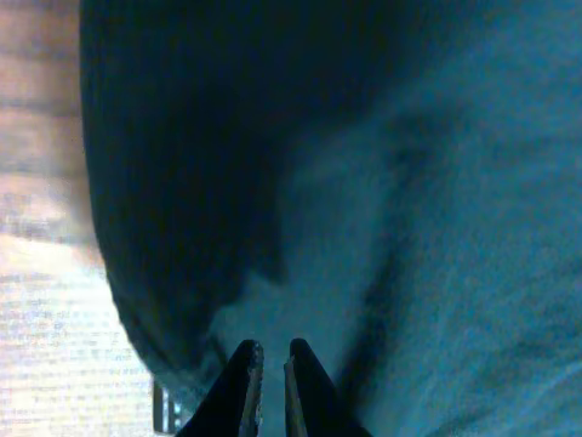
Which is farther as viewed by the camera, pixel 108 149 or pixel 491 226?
pixel 491 226

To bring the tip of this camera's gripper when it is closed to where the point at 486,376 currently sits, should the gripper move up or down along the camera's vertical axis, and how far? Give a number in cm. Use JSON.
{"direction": "down", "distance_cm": 2.0}

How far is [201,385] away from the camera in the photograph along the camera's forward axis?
0.391 ft

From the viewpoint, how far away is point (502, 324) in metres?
0.131

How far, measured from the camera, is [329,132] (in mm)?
100

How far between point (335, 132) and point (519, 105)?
0.049 meters

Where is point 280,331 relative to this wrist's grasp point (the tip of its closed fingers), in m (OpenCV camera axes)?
(0.003, 0.001, 0.025)

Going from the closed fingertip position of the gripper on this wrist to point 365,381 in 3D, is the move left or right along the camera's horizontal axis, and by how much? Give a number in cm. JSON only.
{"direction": "right", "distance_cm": 3.1}

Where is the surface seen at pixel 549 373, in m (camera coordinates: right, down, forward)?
(0.090, 0.054, 0.142)

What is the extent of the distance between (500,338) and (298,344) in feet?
0.265

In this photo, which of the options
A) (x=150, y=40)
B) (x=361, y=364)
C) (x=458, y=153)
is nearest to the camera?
(x=150, y=40)

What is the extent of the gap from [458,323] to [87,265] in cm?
11.2

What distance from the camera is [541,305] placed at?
131 mm

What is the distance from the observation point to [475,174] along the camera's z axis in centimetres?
11.0

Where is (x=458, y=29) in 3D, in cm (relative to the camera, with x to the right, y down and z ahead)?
(3.9, -4.4, 9.4)

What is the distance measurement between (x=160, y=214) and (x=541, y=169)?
0.105 metres

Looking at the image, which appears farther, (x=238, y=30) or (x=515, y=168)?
(x=515, y=168)

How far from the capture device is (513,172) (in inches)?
4.42

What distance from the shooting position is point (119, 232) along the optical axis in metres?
0.099

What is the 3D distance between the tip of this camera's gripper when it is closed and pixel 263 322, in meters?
0.023

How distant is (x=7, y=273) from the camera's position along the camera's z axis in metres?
0.097

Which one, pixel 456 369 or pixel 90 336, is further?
pixel 456 369

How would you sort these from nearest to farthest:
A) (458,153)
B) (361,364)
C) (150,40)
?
(150,40)
(458,153)
(361,364)

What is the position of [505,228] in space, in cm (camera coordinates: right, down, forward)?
(6.3, 0.3, 11.9)

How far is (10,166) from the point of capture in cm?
8.8

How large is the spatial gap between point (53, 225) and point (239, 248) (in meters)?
0.047

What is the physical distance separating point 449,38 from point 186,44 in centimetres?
6.1
